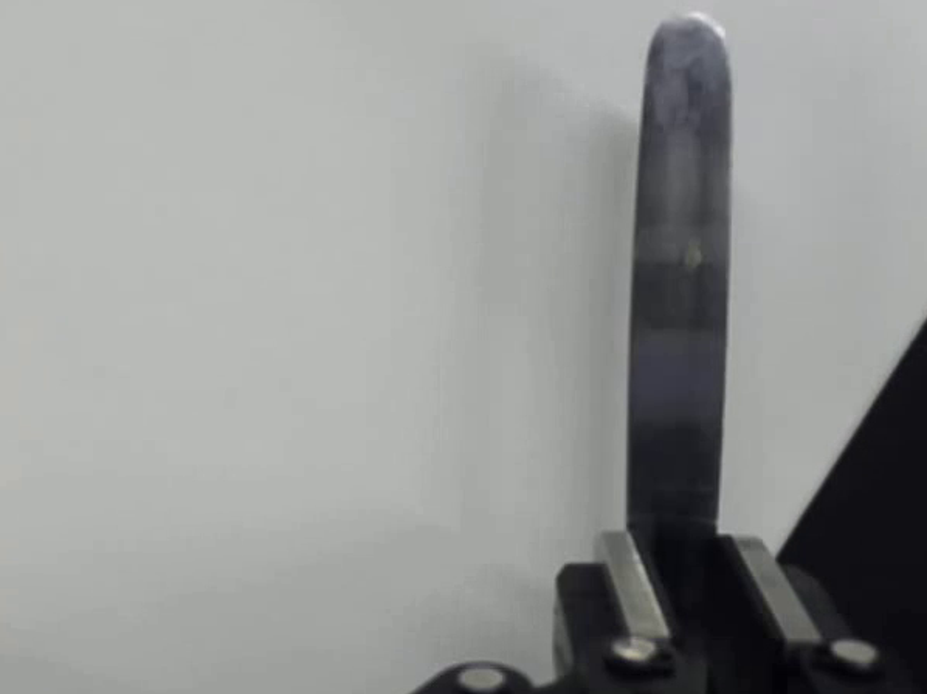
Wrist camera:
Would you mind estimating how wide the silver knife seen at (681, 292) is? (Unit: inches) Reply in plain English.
The silver knife seen at (681, 292) is approximately 0.6 inches in width.
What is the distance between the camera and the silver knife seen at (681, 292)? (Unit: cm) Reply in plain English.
The distance between the lens and the silver knife seen at (681, 292) is 16.4 centimetres.
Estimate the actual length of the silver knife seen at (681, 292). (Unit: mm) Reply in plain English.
The actual length of the silver knife seen at (681, 292) is close to 77 millimetres.
